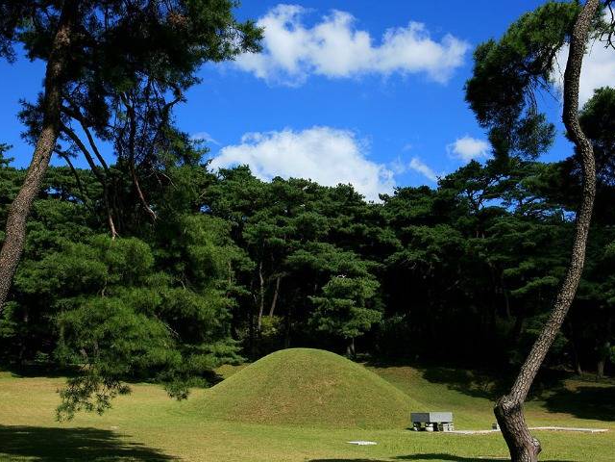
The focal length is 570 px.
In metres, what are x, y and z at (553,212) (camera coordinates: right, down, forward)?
(13.31, -1.02, 31.14)

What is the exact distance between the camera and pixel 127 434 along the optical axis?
605 inches

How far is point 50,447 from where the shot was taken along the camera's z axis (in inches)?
472

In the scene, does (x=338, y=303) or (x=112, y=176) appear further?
(x=338, y=303)

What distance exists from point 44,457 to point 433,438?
10488mm

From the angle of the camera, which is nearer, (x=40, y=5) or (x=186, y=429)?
(x=40, y=5)

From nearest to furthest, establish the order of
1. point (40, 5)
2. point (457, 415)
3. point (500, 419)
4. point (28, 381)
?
point (500, 419) < point (40, 5) < point (457, 415) < point (28, 381)

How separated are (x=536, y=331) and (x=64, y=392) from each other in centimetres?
2242

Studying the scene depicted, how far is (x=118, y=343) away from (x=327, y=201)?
3293 centimetres

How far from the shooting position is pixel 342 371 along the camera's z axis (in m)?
22.9

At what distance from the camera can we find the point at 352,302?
34343 millimetres

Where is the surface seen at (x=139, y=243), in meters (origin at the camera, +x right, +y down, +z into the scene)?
(-2.47, 0.18, 8.33)

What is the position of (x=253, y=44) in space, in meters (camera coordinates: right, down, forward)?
(-0.95, -3.25, 9.94)

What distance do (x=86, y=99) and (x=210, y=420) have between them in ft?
42.8

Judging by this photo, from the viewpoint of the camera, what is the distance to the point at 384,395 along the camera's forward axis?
21.9m

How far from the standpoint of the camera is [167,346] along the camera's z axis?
8863 millimetres

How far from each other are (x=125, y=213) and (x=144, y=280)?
1.71 m

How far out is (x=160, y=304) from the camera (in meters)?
9.16

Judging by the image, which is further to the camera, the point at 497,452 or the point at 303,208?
the point at 303,208

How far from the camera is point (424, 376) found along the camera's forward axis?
109 ft

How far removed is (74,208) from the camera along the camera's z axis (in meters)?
33.2

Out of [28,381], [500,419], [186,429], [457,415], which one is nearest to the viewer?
[500,419]

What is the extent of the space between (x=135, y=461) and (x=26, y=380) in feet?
81.2
